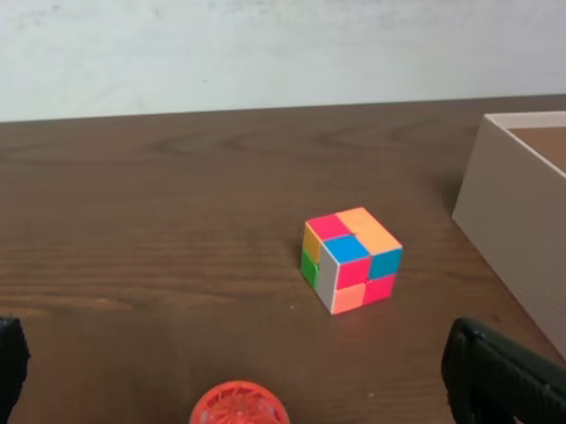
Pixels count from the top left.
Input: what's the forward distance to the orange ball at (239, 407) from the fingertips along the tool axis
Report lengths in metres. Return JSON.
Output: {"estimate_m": 0.085}
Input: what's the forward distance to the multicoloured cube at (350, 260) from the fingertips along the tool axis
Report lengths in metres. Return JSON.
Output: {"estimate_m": 0.165}
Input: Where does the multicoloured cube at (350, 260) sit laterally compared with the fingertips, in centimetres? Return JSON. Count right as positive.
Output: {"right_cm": 8.0}
